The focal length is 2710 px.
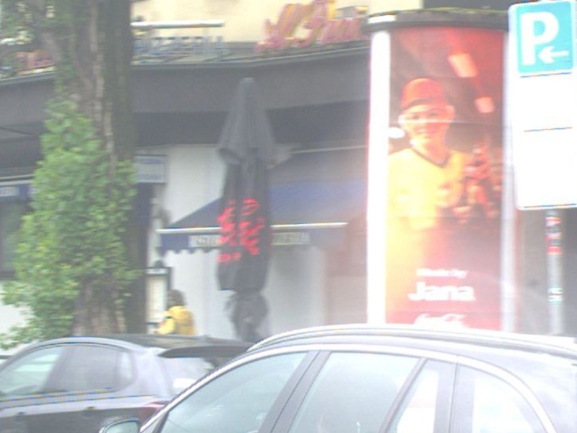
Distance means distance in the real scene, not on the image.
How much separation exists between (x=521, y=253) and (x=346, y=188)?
1034 cm

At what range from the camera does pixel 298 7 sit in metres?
37.2

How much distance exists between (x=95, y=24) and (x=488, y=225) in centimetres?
638

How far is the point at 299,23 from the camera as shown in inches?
1406

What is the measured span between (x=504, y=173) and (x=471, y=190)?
0.35m

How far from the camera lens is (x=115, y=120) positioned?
29.1m

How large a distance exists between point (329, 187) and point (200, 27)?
302cm

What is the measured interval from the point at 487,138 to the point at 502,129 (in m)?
0.18

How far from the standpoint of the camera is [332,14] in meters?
35.1

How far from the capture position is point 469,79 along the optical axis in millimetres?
24209

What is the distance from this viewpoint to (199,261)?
123 ft

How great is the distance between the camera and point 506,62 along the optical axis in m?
24.2

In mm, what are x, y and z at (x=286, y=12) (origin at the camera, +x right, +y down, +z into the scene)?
(-21, -2780, 37244)

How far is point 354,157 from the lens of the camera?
35.8 metres

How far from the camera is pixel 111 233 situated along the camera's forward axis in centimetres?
2885

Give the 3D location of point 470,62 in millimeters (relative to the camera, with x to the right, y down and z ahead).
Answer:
(1621, -1362, 24170)

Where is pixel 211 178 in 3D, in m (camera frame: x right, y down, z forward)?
(-1.06, -0.52, 37.42)

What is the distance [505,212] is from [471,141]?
27.5 inches
